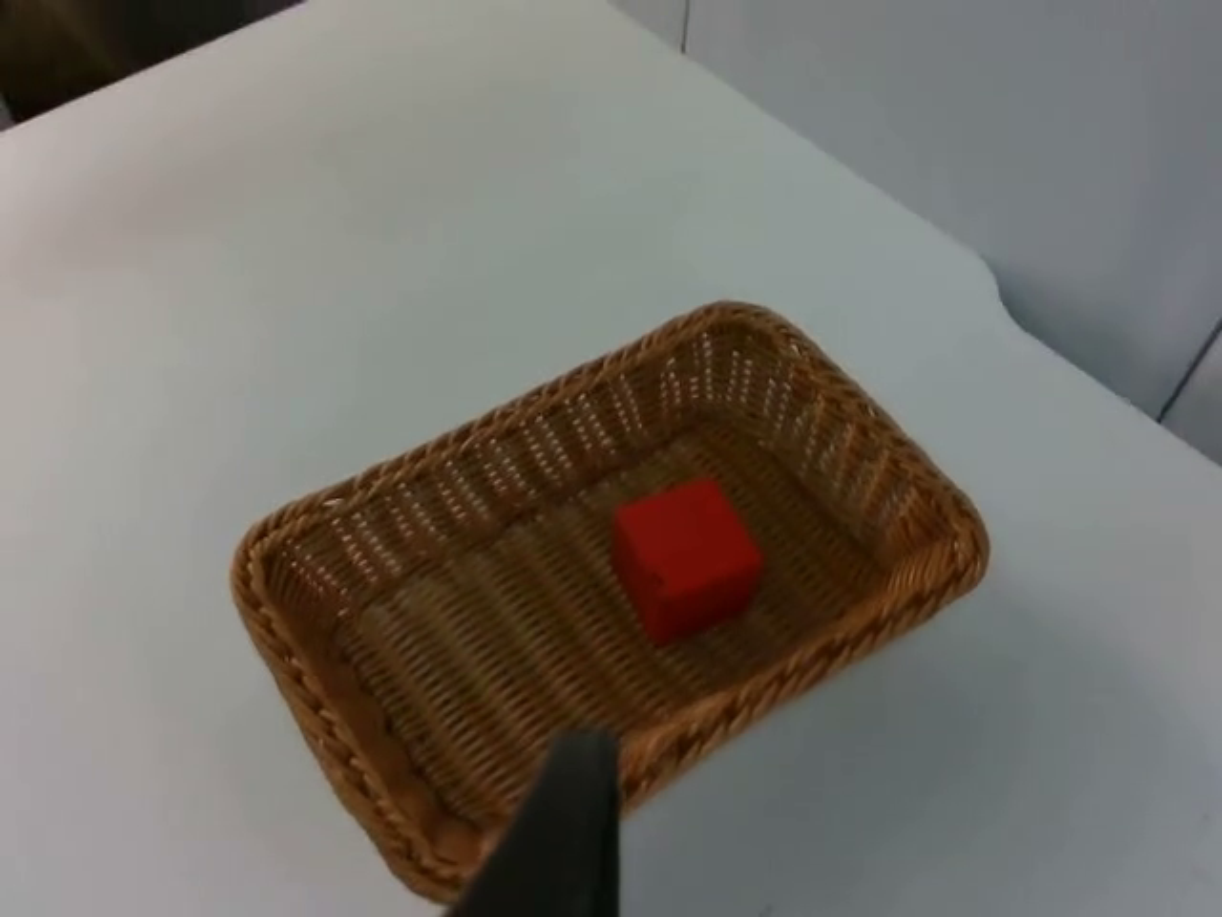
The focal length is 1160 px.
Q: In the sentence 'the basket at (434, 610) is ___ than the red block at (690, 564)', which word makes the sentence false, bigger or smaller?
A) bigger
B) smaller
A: B
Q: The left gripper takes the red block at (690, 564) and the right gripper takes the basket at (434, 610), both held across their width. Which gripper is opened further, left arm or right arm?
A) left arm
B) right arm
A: B
